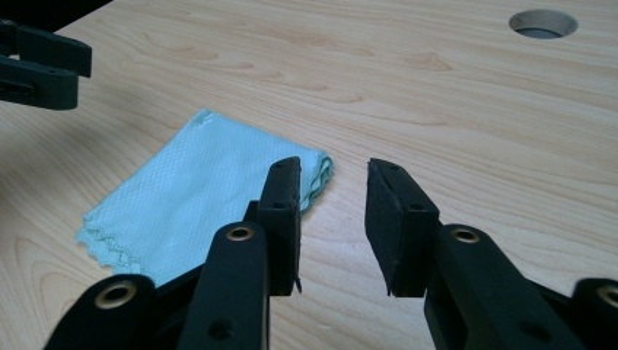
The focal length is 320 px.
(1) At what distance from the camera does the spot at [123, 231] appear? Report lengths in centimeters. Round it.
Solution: 20 cm
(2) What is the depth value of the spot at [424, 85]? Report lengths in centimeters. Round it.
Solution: 24 cm
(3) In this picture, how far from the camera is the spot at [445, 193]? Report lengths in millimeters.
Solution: 183 mm
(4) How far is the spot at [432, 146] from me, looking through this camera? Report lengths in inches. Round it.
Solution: 8 in
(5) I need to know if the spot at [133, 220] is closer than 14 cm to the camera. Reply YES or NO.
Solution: NO
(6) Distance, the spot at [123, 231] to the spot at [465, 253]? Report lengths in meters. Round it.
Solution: 0.20 m
